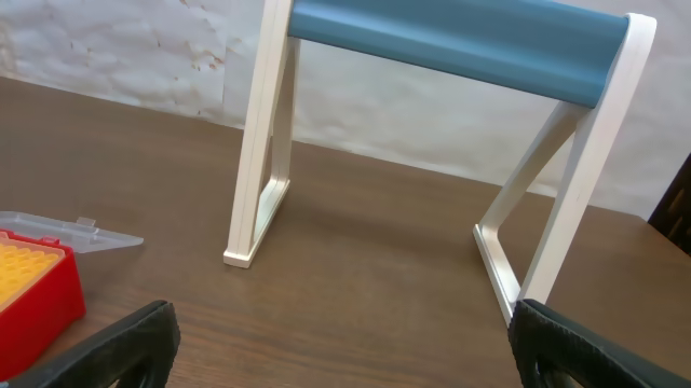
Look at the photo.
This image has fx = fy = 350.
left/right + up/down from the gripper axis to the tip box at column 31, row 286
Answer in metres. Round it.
In the gripper's frame, pointing the fingers straight at the tip box at column 31, row 286 calls for a shift of 0.19 metres left and 0.07 metres down.
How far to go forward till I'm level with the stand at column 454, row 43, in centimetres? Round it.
Along where the gripper points, the separation between its tips and the stand at column 454, row 43 is 23 centimetres.
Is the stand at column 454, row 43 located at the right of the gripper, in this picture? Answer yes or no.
Yes.
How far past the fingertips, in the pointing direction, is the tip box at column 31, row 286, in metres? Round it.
The tip box at column 31, row 286 lies ahead of the gripper tips, along the gripper axis, by 0.08 metres.
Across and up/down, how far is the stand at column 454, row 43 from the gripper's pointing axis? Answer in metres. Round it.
The sideways and vertical offset from the gripper's axis to the stand at column 454, row 43 is 0.08 metres right and 0.05 metres up.
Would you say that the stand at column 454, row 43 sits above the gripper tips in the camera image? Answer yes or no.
Yes.
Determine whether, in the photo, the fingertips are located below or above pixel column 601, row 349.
The fingertips appear above pixel column 601, row 349 in the photo.
